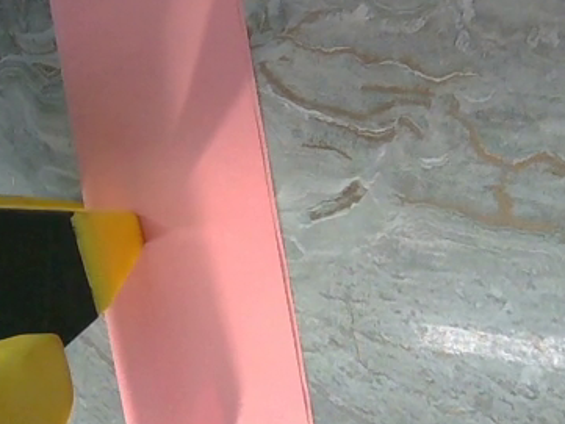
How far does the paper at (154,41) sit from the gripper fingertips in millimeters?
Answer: 164 mm from the fingertips.
